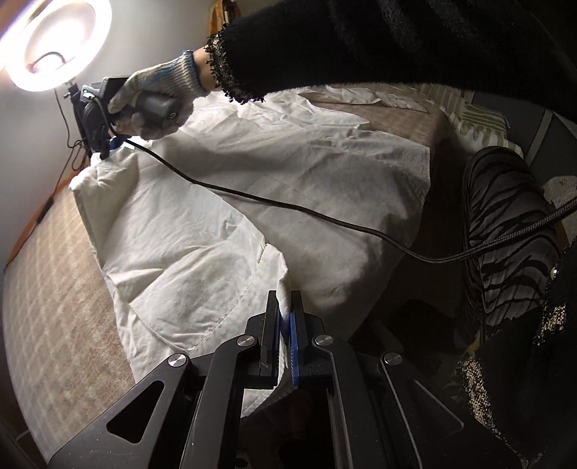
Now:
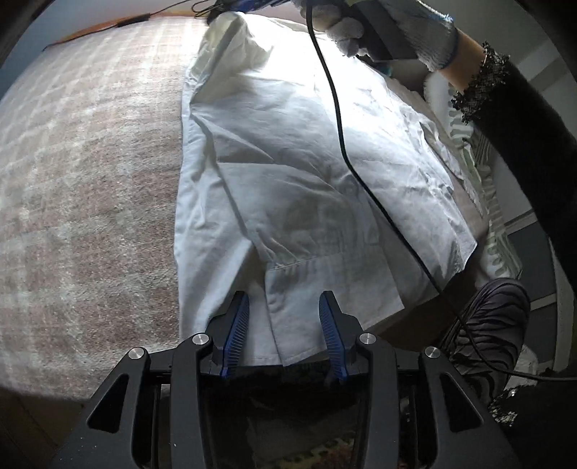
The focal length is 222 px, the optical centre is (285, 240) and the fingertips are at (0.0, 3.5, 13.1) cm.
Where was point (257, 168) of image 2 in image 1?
[150, 288]
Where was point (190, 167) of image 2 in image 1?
[118, 317]
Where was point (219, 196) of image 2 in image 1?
[140, 326]
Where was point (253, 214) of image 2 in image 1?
[155, 327]
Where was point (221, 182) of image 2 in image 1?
[137, 316]
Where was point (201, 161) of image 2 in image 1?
[122, 307]
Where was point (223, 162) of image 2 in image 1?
[130, 301]
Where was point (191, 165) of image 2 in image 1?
[118, 315]
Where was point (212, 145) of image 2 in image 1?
[121, 293]
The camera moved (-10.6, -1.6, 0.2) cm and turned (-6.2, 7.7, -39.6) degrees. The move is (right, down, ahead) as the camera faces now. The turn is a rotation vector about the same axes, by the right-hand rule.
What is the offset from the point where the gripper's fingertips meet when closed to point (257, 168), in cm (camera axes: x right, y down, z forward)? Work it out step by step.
Match in image 1: (150, 288)
Lens distortion: too large to triangulate
Estimated depth: about 13.9 cm
Right of the camera: about -1.8 cm
Down from the camera: about -4.7 cm
Offset = (right, down, depth) - fingertips = (-1.8, -4.7, 13.9) - (0.0, 3.5, 13.1) = (-1.8, -8.2, 0.8) cm
If I closed now, would that point be between the fingertips? no
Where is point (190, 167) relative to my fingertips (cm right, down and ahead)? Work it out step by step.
Match in image 1: (118, 317)
Lens distortion: too large to triangulate
Estimated depth: about 11.8 cm
Right of the camera: about -5.6 cm
Down from the camera: about -4.3 cm
Offset = (right, down, depth) - fingertips = (-5.6, -4.3, 11.8) - (0.0, 3.5, 13.1) = (-5.6, -7.8, -1.3) cm
If I closed now, would that point be between the fingertips? no
